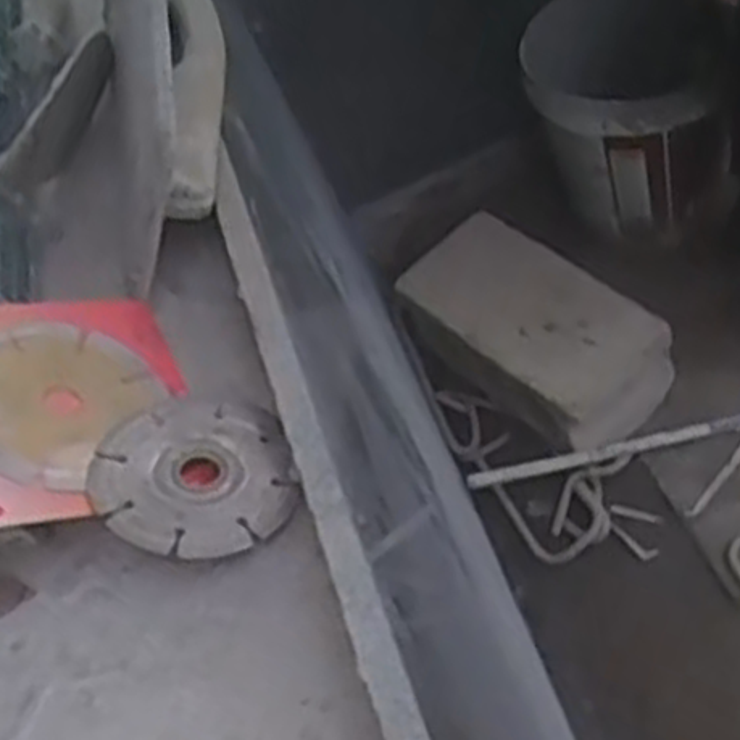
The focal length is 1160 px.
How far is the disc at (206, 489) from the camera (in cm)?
58.1
